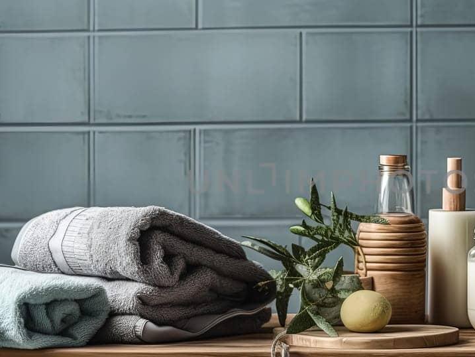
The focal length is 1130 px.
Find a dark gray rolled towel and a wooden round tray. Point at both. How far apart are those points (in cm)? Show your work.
Dark gray rolled towel: pixel (151, 270), depth ≈ 123.8 cm
Wooden round tray: pixel (377, 338), depth ≈ 121.3 cm
Offset across the image ≈ 25.7 cm
Depth offset = 123.8 − 121.3 = 2.5 cm
Distance = √(offset across the image² + depth offset²) = √(25.7² + 2.5²) = 25.8 cm
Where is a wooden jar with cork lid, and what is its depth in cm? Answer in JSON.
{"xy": [395, 245], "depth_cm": 132.3}
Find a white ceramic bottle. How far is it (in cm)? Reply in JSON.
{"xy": [450, 251], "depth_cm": 133.8}
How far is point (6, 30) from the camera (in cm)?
179.6
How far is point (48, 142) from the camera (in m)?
1.80
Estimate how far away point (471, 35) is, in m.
1.78
